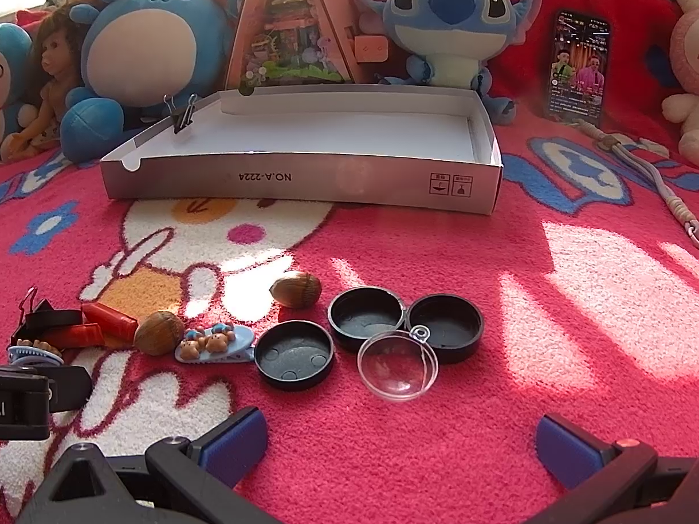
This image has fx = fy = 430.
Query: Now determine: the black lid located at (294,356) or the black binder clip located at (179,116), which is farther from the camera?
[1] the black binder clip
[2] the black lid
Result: [1]
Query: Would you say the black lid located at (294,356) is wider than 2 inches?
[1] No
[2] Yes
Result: [1]
